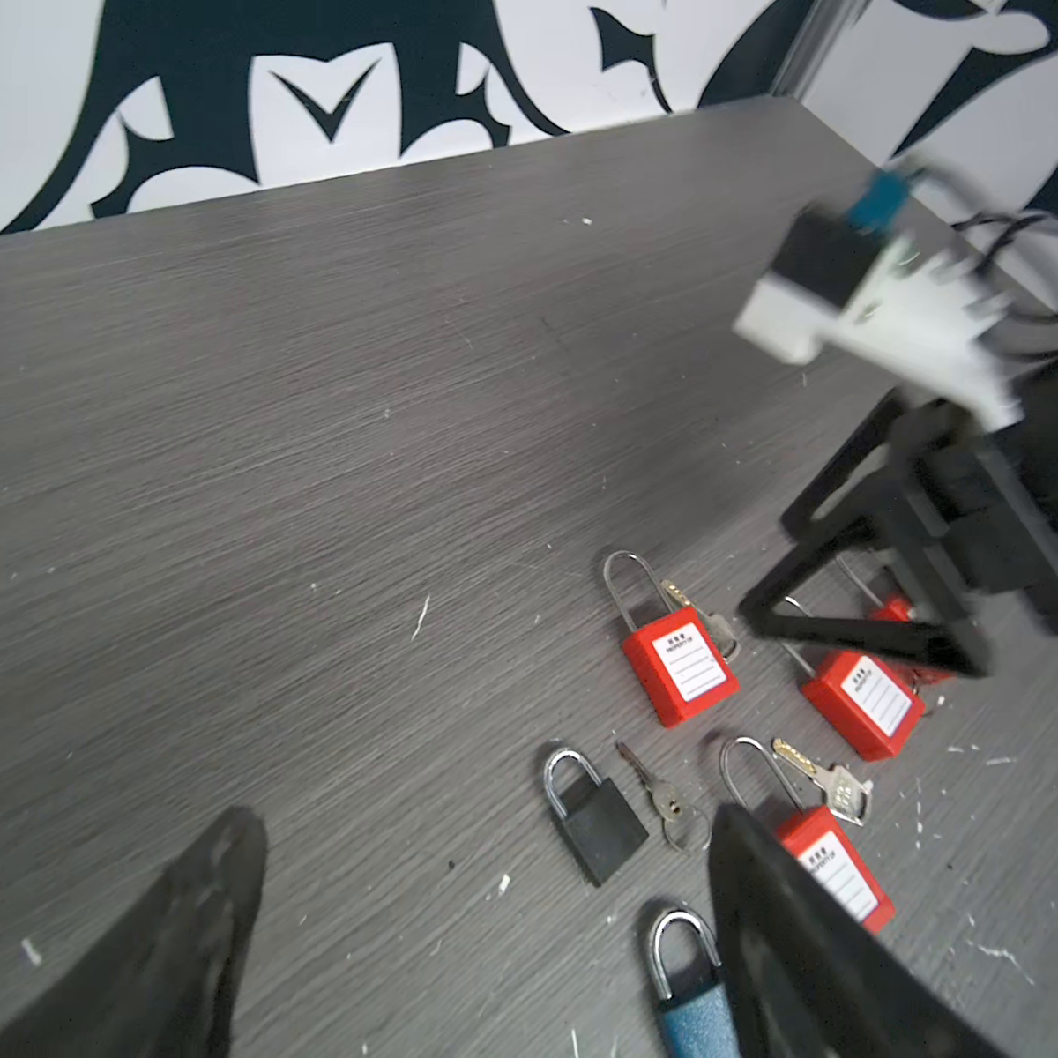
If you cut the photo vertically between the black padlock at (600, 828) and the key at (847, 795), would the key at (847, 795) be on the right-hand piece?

yes

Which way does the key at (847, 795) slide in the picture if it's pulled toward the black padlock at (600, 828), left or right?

left

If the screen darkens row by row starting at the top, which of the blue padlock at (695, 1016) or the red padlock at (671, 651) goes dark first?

the red padlock

